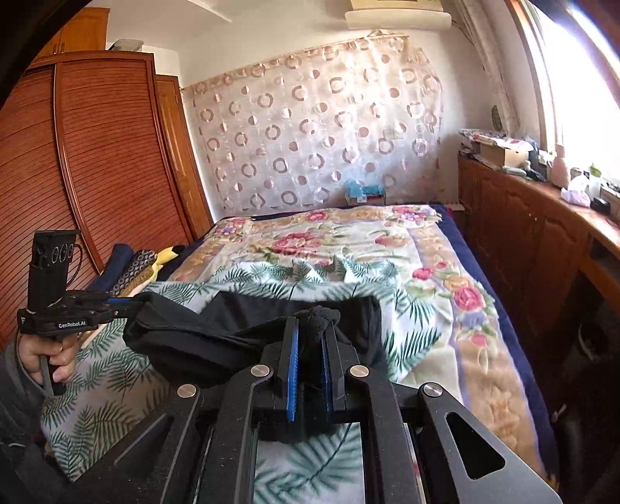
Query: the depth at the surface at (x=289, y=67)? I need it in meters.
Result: 1.5 meters
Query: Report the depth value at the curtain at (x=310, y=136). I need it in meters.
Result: 1.8 meters
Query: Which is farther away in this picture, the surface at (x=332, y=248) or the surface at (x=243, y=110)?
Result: the surface at (x=243, y=110)
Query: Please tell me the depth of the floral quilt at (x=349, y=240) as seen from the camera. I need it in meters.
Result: 1.1 meters
